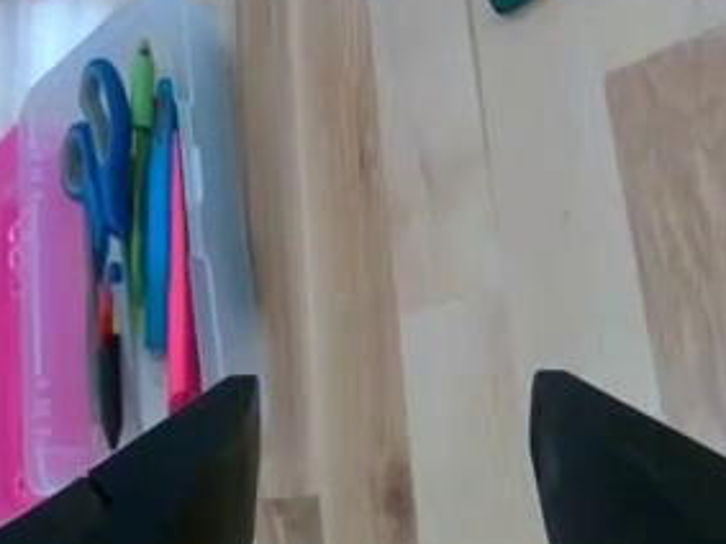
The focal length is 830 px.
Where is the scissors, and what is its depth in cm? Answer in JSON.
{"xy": [98, 134], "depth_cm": 40.4}
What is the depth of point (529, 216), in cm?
26.2
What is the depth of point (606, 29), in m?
0.254
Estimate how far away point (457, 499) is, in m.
0.264
